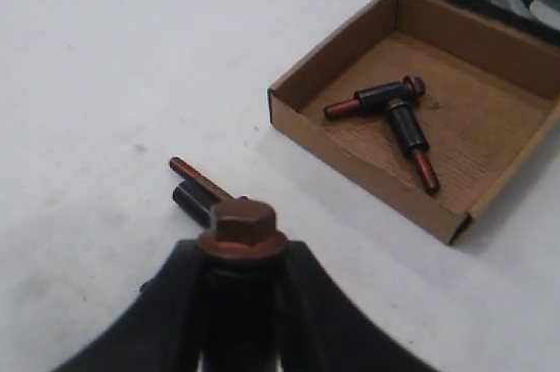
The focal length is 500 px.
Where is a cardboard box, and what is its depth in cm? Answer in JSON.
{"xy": [499, 82], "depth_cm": 38.2}
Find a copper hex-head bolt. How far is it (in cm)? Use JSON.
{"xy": [244, 233], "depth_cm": 10.5}
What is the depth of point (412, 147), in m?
0.333
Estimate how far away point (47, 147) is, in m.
0.383
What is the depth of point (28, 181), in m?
0.365
